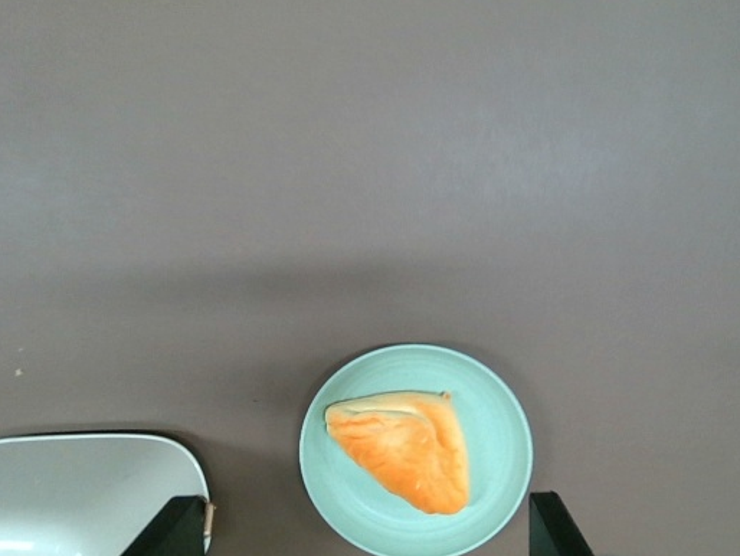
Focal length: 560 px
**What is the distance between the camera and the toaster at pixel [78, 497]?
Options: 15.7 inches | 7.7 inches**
15.7 inches

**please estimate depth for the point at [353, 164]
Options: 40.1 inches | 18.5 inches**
18.5 inches

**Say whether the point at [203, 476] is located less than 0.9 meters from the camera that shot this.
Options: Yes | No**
Yes

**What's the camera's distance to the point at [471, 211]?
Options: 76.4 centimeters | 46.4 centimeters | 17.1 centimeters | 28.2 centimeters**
46.4 centimeters

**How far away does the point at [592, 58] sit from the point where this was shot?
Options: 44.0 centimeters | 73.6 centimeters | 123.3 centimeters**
44.0 centimeters

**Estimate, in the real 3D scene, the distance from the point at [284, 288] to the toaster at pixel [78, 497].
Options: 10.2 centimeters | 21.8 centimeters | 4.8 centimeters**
21.8 centimeters

